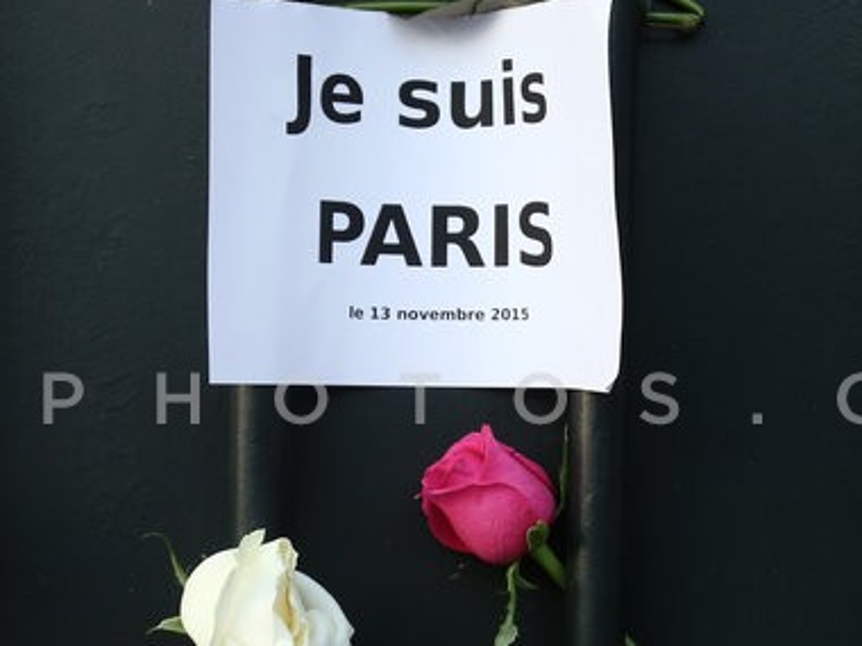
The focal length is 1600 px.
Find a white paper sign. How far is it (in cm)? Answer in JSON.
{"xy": [411, 198], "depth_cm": 83.5}
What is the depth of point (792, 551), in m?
0.850
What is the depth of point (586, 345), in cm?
81.5
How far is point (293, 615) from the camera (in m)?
0.743
